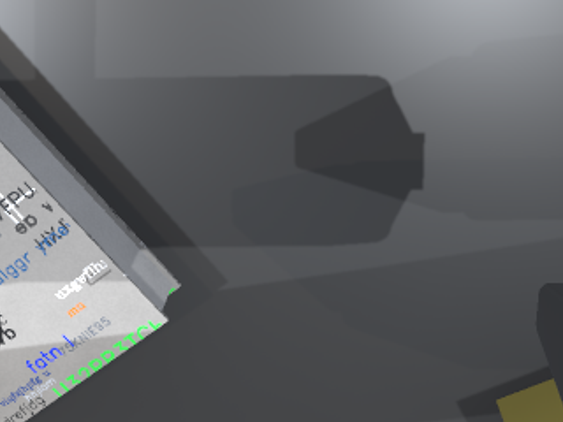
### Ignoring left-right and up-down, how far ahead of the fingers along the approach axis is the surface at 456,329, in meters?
~0.070 meters

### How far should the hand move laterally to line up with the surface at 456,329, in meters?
right by 0.052 meters

